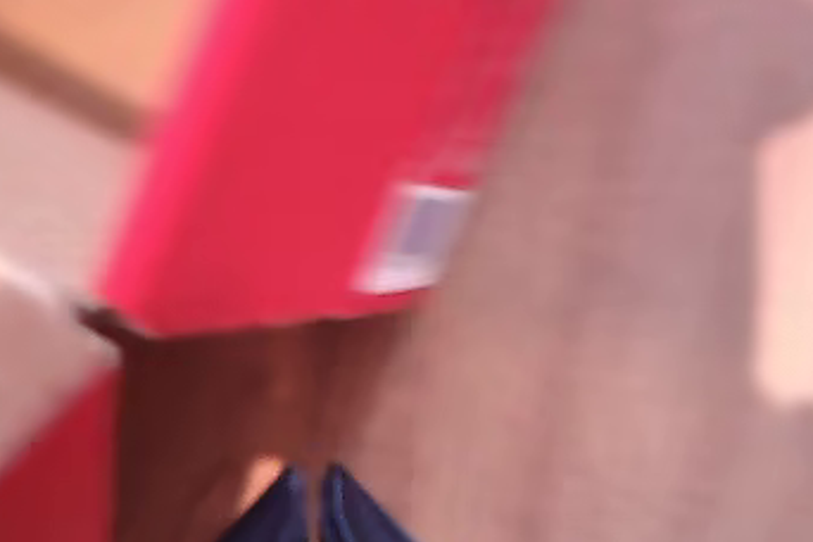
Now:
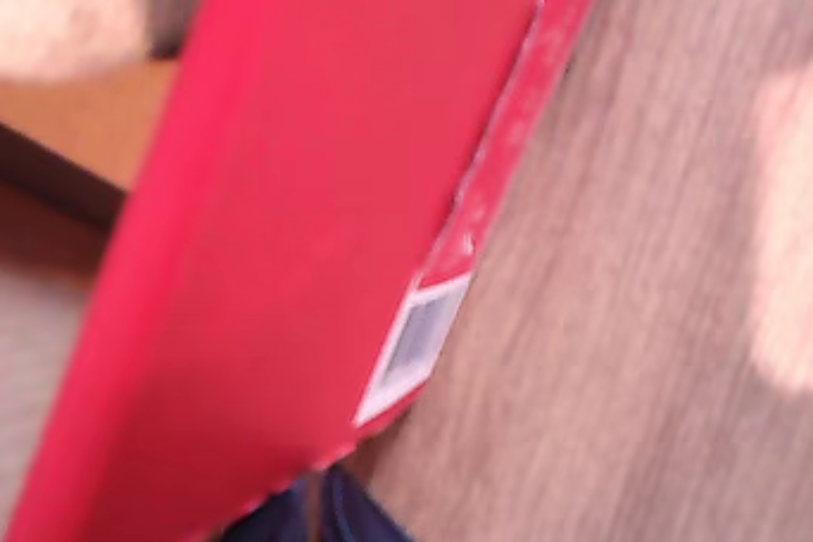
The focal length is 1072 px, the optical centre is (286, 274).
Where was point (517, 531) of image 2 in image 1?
[460, 416]
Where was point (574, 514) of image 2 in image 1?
[507, 397]
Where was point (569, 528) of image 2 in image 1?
[504, 409]
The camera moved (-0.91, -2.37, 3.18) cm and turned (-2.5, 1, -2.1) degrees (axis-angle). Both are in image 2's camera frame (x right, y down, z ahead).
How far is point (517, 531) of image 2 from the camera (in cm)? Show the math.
In image 1: (460, 416)
Lens distortion: small
Corrected for the turn = (460, 416) rotated by (2.5, -1, 2.1) degrees = (436, 374)
Disparity in y = 374 - 531 = -157 px
Pixels from centre = 374 - 274 = 100 px
Depth = (focal length × move down - pixels from centre × move ahead) / disparity = (1072 × (-2.37) - 100 × 3.18) / (-157) = (-2540.64 - 318) / (-157) = -2858.64 / (-157) = 18.2 cm
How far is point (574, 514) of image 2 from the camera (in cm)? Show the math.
In image 1: (507, 397)
Lens distortion: small
Corrected for the turn = (507, 397) rotated by (2.5, -1, 2.1) degrees = (483, 357)
Disparity in y = 357 - 514 = -157 px
Pixels from centre = 357 - 274 = 83 px
Depth = (focal length × move down - pixels from centre × move ahead) / disparity = (1072 × (-2.37) - 83 × 3.18) / (-157) = (-2540.64 - 263.94) / (-157) = -2804.58 / (-157) = 17.9 cm
